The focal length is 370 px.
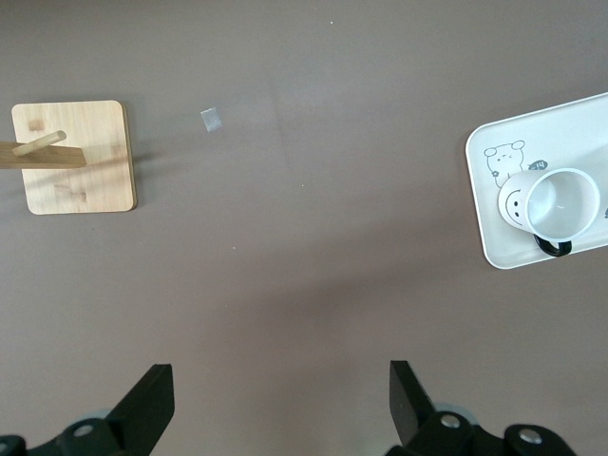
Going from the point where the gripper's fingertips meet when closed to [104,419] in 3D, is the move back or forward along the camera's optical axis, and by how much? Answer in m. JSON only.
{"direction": "back", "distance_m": 0.052}

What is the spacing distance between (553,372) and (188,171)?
2.164ft

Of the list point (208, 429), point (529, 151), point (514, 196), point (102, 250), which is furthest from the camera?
point (208, 429)

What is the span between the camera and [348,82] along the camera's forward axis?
52.2 cm

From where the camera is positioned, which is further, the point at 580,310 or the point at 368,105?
the point at 580,310

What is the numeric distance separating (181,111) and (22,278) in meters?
0.372

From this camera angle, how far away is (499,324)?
579 mm

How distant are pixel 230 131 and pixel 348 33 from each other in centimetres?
21.5

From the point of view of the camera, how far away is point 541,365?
0.589m

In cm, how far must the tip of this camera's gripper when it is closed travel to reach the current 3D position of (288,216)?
40.2

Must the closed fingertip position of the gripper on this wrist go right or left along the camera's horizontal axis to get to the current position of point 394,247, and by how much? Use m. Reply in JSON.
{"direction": "right", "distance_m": 0.144}

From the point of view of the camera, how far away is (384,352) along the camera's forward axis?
0.590 m

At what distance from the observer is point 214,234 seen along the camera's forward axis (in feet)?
1.847

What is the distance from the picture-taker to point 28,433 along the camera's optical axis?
0.627 metres

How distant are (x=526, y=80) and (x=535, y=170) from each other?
130 millimetres

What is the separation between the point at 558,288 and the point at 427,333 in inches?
8.36

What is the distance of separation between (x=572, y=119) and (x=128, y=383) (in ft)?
2.618

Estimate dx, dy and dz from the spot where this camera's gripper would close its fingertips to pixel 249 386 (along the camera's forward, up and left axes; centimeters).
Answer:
(44.1, -19.2, 8.5)

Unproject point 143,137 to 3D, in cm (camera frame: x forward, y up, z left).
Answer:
(54.0, 14.0, 24.1)

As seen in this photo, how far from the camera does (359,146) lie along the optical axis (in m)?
0.537

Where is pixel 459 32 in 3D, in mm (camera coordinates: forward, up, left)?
(508, 278, -212)

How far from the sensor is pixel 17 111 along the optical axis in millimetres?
527

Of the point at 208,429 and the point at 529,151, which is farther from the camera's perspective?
the point at 208,429

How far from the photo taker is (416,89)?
522 mm

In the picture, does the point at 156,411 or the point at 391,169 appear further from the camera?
the point at 391,169

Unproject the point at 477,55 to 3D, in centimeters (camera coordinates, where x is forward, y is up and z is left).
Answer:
(51.3, 24.8, -23.9)

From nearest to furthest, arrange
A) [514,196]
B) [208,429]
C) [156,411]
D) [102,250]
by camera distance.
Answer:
[156,411]
[514,196]
[102,250]
[208,429]
